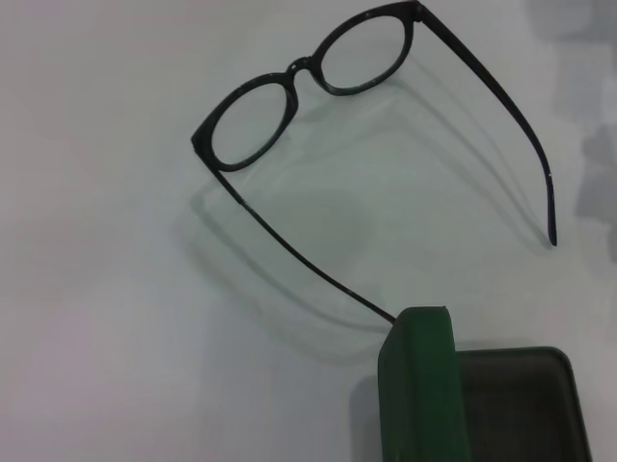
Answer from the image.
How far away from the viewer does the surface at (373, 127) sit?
34.3 cm
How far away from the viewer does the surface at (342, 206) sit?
32.3 cm
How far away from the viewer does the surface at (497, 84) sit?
34.2 cm
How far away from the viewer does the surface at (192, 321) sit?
30.7 cm
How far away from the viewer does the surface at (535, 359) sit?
26.2 cm
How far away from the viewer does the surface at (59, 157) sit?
37.3 cm
